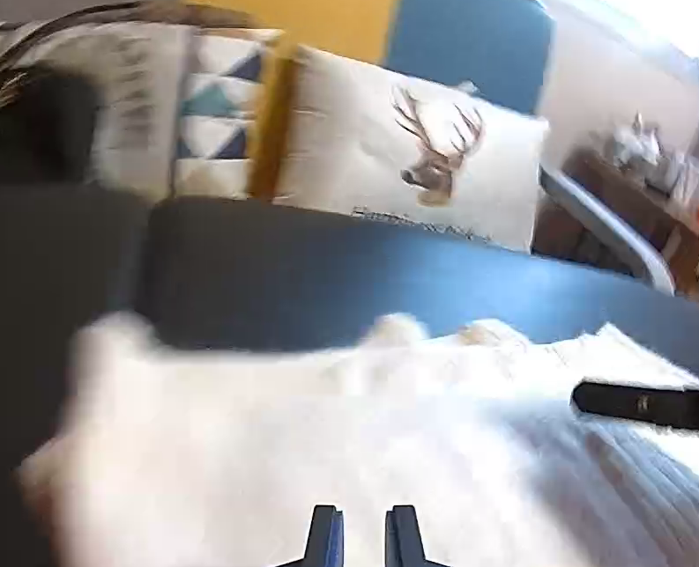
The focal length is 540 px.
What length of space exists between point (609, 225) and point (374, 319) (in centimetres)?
69.8

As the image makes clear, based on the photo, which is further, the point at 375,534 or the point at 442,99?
the point at 442,99

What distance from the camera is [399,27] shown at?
0.952m

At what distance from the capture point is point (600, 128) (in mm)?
1455

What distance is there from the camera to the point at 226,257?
414mm

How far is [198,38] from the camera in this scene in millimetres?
765

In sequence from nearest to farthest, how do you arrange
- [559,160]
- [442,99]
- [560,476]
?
[560,476]
[442,99]
[559,160]

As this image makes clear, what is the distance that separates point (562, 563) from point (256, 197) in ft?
2.741

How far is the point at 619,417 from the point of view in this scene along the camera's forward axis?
236mm

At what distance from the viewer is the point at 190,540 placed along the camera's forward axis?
179mm

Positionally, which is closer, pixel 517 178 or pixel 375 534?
pixel 375 534

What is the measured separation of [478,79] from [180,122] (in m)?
0.591

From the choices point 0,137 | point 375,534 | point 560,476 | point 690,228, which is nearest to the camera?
point 375,534

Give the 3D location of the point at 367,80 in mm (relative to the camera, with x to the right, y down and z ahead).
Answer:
(28, -351, 887)

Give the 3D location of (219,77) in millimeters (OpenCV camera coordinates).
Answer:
(-199, -326, 785)

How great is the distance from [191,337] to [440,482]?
176 millimetres

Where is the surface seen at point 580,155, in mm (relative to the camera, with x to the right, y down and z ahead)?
(675, -402, 1483)

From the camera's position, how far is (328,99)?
34.38 inches

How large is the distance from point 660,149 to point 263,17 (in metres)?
1.133

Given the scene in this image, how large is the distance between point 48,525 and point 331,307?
0.248 m

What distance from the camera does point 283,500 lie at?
20.7 centimetres

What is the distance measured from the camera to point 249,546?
0.601 ft

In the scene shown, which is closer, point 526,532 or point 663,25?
point 526,532
